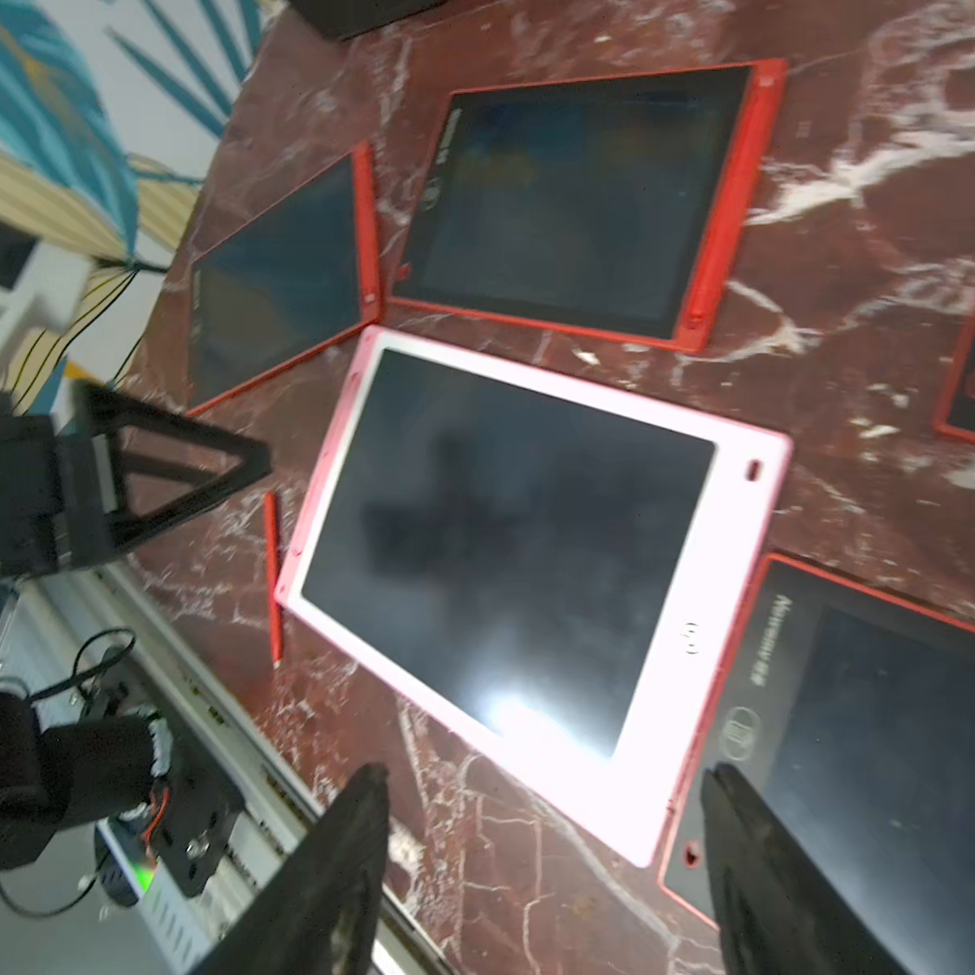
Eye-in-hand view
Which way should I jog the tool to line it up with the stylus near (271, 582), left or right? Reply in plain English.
Relative to the end effector, the stylus near (271, 582) falls on the left.
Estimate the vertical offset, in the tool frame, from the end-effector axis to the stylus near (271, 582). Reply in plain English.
The TCP, moving up or down in the end effector's frame to center on the stylus near (271, 582), needs to go 14.5 centimetres down.
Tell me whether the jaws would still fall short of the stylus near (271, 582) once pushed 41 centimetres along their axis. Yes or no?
No
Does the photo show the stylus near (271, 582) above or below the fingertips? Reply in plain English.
In the photo, the stylus near (271, 582) is above the fingertips.
